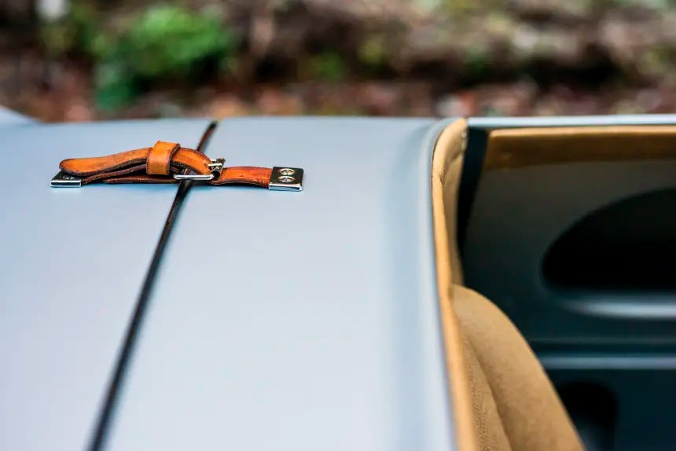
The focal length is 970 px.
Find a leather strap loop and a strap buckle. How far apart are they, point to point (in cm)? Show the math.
Leather strap loop: pixel (159, 167), depth ~ 75.9 cm
Strap buckle: pixel (204, 177), depth ~ 76.5 cm
Offset across the image ~ 3.5 cm
Depth offset = 76.5 - 75.9 = 0.6 cm
Straight-line distance = sqrt(offset across the image**2 + depth offset**2) = sqrt(3.5**2 + 0.6**2) = 3.6 cm
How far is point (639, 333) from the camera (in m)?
1.020
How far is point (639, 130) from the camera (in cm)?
90.1
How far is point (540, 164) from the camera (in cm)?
92.1
